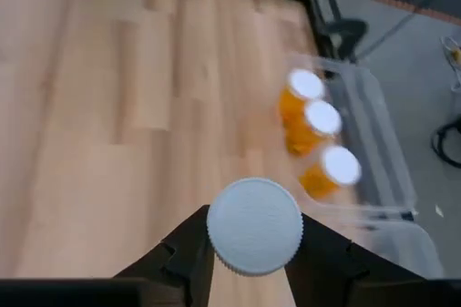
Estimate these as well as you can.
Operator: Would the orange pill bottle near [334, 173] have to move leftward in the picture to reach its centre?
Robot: Yes
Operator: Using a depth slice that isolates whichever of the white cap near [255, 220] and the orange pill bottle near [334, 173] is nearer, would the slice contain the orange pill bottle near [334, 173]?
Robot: No
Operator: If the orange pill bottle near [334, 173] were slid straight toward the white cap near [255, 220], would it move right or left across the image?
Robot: Left
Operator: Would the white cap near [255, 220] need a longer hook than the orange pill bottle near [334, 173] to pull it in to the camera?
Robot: No
